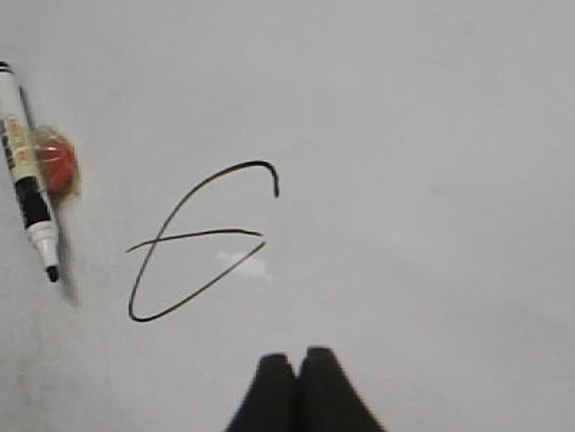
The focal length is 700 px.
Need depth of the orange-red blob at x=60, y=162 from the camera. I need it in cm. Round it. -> The camera is 38 cm from the orange-red blob at x=60, y=162.
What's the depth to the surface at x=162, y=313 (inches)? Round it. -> The camera is 13 in from the surface at x=162, y=313.
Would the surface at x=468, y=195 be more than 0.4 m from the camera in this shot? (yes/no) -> No
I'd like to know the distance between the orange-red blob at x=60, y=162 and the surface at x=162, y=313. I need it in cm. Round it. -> 10 cm or so.
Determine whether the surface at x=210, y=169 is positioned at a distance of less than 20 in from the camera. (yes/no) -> Yes
